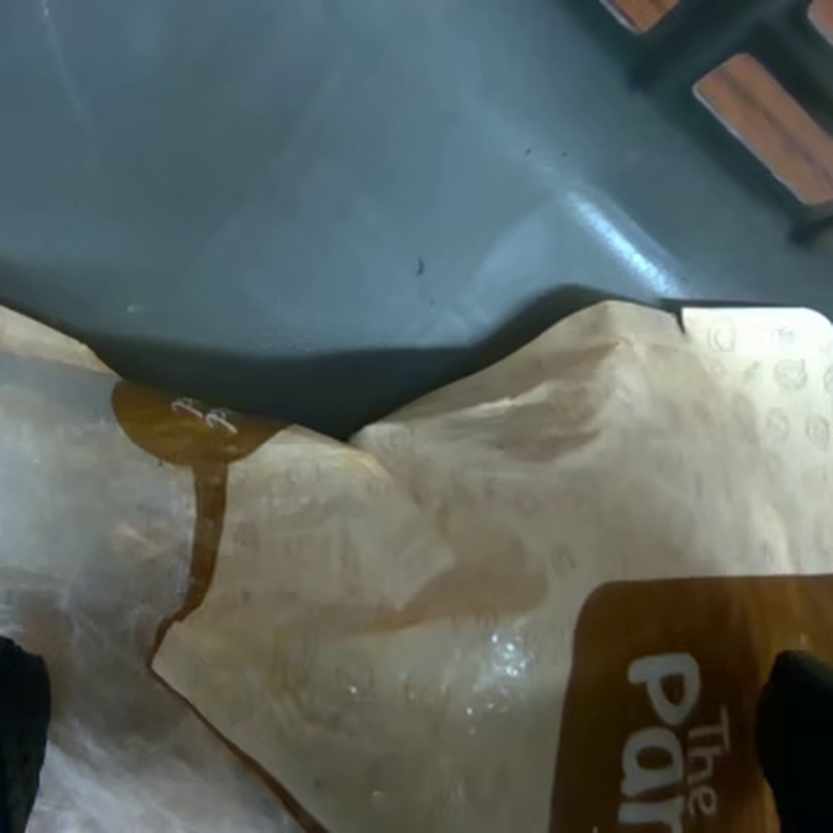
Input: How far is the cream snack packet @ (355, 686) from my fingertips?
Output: 5 mm
